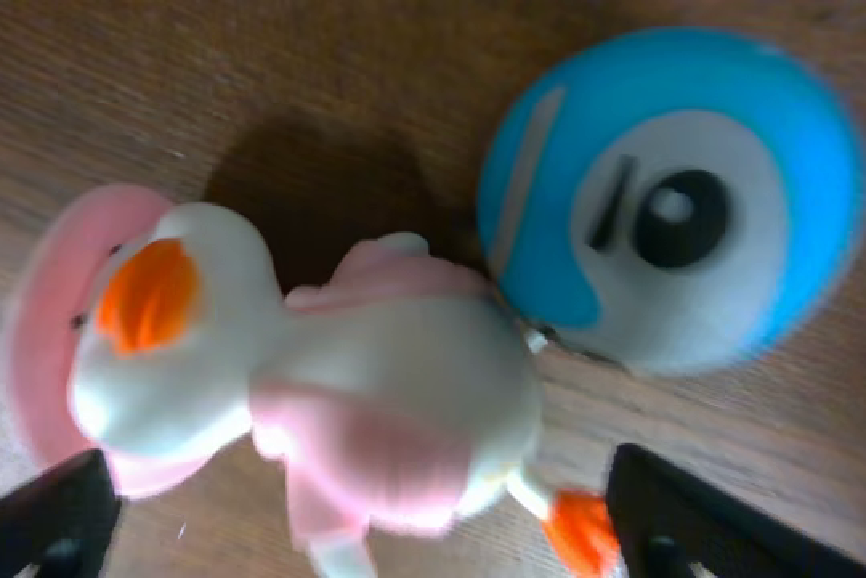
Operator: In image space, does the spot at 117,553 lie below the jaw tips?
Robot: Yes.
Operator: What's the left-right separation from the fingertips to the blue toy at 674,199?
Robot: From here, 4.4 cm to the right.
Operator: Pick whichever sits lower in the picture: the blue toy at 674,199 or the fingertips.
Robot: The fingertips are lower in the picture.
